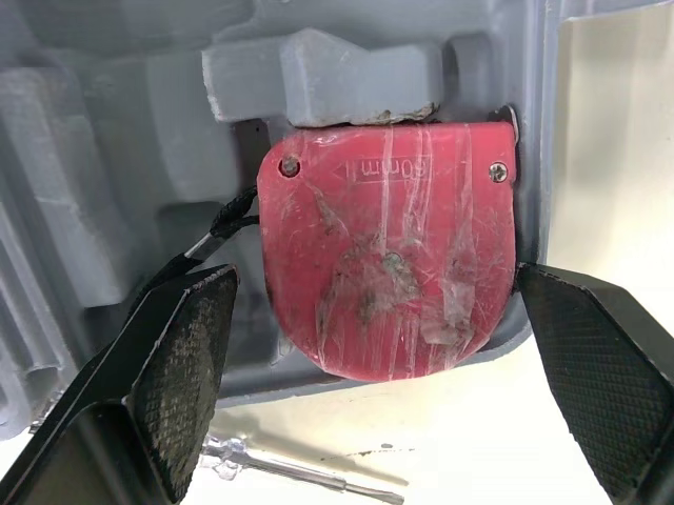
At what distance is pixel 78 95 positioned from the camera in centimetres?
8.3

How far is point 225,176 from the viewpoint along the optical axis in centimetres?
9.5

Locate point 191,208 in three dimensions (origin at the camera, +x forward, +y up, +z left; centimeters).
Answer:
(9.7, 1.0, 3.4)

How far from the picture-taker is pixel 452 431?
135mm

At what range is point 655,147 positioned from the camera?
0.103 meters

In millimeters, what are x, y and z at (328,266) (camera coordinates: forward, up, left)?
(90, -3, 2)

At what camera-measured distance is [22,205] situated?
3.28 inches

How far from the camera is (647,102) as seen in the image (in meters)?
0.098

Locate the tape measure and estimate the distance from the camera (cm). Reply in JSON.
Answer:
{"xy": [390, 247], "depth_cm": 8.7}

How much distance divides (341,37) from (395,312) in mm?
61

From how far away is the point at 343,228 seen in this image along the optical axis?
88 millimetres

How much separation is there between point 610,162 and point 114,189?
0.396 feet

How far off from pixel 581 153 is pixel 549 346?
0.051 metres

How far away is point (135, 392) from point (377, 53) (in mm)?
73

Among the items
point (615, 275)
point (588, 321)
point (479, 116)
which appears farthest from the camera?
point (615, 275)

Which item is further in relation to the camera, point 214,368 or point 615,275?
point 615,275

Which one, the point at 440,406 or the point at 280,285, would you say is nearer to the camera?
the point at 280,285

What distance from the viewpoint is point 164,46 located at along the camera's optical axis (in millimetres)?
84
